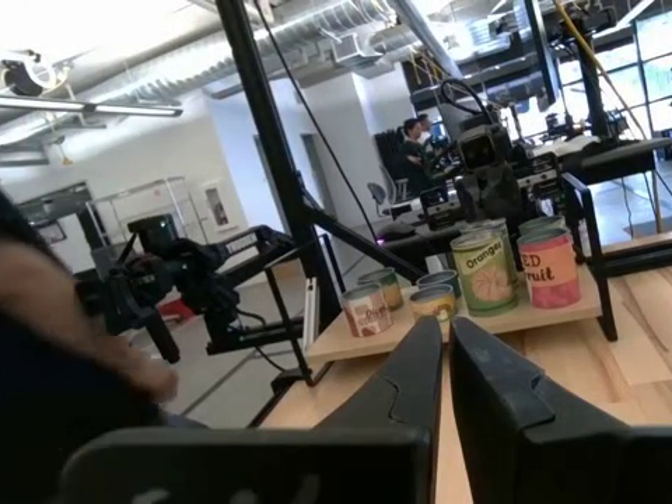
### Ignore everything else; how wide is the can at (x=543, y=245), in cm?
5.9 cm

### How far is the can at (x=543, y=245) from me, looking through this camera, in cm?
That's 53.4 cm.

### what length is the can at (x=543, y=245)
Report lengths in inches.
I'd put the can at (x=543, y=245) at 3.7 in.

